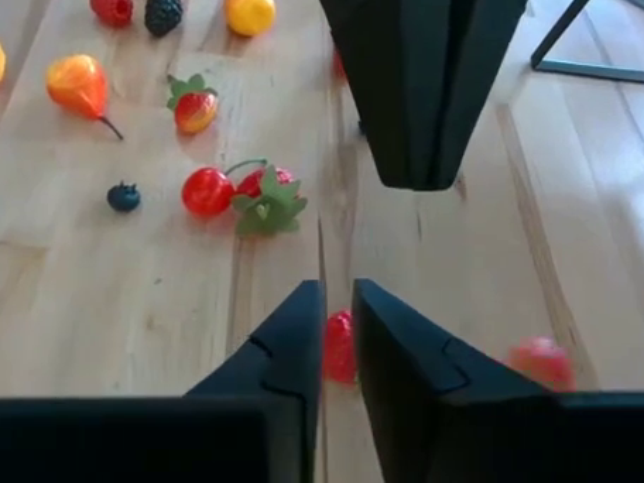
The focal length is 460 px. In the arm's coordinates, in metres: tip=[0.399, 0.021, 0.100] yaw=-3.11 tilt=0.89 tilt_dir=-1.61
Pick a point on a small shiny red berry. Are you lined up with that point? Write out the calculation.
Small shiny red berry: at (339, 345)
Going straight down, the gripper lands at: (302, 394)
Offset right in the picture ≈ 0.016 m
Offset up in the picture ≈ 0.020 m
Picture right, in the arm's axes = (cos(yaw), sin(yaw)) = (cos(-3.11), sin(-3.11)) = (-1.000, -0.032)
Picture up, in the arm's axes = (-sin(yaw), cos(yaw)) = (0.032, -1.000)
Move = offset right × picture right + offset up × picture up = 0.016 × (-1.000, -0.032) + 0.020 × (0.032, -1.000) = (-0.015, -0.021) m
Goal = tip + move = (0.399, 0.021) + (-0.015, -0.021) = (0.384, 0.000) m
Distance to move = √((-0.015)² + (-0.021)²) = 0.026 m
Lined up (within 0.02 m)? 0.026 ≥ 0.02, so no
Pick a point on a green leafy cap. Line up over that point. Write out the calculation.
Green leafy cap: at (264, 198)
Going straight down, the gripper lands at: (302, 394)
Offset right in the picture ≈ -0.020 m
Offset up in the picture ≈ 0.081 m
Picture right, in the arm's axes = (cos(yaw), sin(yaw)) = (cos(-3.11), sin(-3.11)) = (-1.000, -0.032)
Picture up, in the arm's axes = (-sin(yaw), cos(yaw)) = (0.032, -1.000)
Move = offset right × picture right + offset up × picture up = -0.020 × (-1.000, -0.032) + 0.081 × (0.032, -1.000) = (0.023, -0.080) m
Goal = tip + move = (0.399, 0.021) + (0.023, -0.080) = (0.422, -0.059) m
Distance to move = √(0.023² + (-0.080)²) = 0.083 m
Lined up to begin with (within 0.02 m)? 0.083 ≥ 0.02, so no
